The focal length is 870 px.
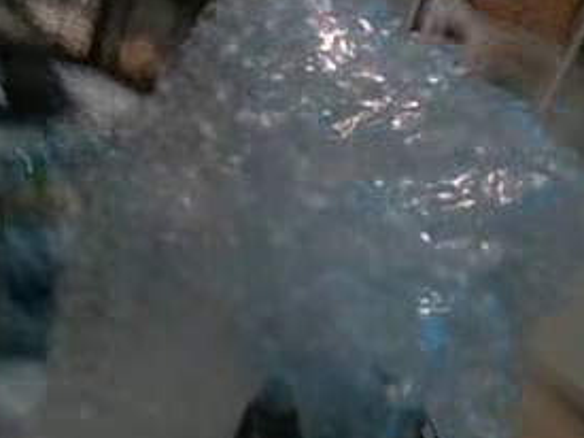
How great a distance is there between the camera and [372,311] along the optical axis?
9.6 centimetres

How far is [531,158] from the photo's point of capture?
120mm

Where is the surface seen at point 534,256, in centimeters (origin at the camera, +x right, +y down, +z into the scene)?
(3.1, 0.5, 11.3)

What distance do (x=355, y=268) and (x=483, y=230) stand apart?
0.79 inches

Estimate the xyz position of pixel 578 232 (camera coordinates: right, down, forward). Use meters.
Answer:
(0.039, 0.002, 0.119)

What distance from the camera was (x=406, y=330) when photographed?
9.5cm

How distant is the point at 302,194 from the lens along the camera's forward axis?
0.359ft

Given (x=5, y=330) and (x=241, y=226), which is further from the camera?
(x=5, y=330)

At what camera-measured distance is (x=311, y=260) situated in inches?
4.02

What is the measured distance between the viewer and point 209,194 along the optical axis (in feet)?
0.389

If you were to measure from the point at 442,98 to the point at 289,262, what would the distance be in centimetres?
3.7

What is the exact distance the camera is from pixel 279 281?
0.103 m

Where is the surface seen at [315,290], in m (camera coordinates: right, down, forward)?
(0.003, 0.008, 0.099)

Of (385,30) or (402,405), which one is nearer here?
(402,405)

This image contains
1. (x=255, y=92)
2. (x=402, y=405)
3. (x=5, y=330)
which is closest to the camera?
(x=402, y=405)

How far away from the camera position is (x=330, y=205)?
0.108 m

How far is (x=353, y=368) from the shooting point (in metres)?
0.090

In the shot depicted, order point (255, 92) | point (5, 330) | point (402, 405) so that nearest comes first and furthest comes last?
point (402, 405) < point (255, 92) < point (5, 330)

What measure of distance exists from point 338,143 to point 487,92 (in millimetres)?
27

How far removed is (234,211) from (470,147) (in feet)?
0.108

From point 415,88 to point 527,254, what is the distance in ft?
0.095

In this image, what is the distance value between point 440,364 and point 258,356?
0.070ft
